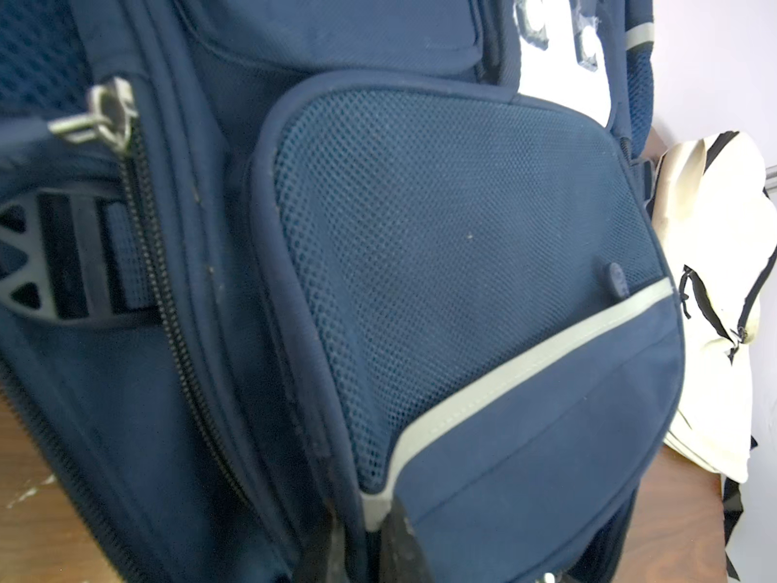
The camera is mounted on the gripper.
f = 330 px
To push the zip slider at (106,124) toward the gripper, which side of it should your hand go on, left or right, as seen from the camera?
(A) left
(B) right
(A) left
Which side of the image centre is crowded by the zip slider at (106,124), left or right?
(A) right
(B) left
(B) left
